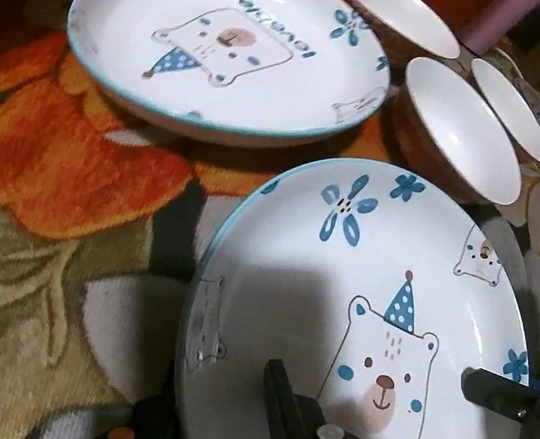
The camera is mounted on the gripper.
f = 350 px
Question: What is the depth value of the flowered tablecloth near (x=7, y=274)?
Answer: The camera is separated from the flowered tablecloth near (x=7, y=274) by 11.5 cm.

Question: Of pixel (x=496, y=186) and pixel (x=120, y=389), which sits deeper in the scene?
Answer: Between pixel (x=120, y=389) and pixel (x=496, y=186), the one that lies farther from the camera is pixel (x=496, y=186).

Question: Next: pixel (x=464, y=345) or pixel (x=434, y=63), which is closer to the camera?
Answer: Of pixel (x=464, y=345) and pixel (x=434, y=63), the camera is closer to pixel (x=464, y=345).

